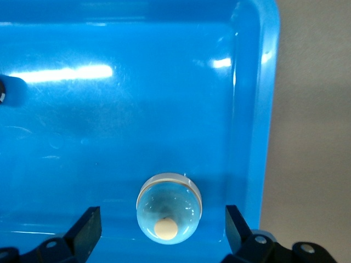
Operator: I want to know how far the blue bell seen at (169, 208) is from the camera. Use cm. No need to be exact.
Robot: Somewhere near 18 cm.
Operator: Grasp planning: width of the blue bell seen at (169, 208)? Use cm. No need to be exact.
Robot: Looks like 6 cm.
